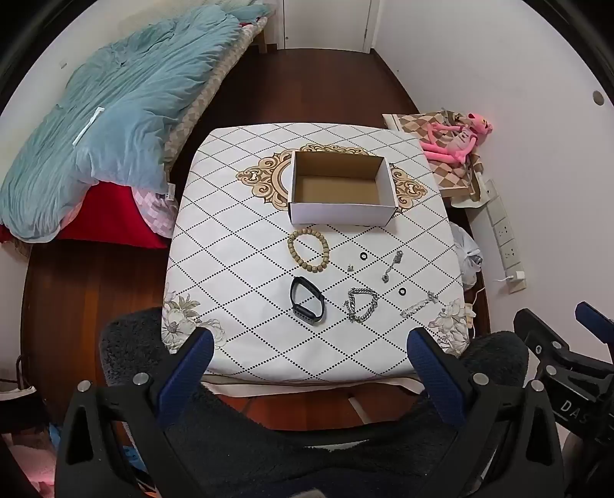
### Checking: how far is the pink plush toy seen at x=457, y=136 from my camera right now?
I'd say 72.1 cm.

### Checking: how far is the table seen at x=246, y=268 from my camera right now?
I'd say 39.1 cm.

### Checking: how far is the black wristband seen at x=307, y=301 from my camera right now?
I'd say 37.6 cm.

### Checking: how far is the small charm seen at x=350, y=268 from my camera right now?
I'd say 39.6 cm.

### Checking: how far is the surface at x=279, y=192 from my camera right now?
I'd say 44.8 cm.

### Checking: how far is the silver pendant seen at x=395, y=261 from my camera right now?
I'd say 40.3 cm.

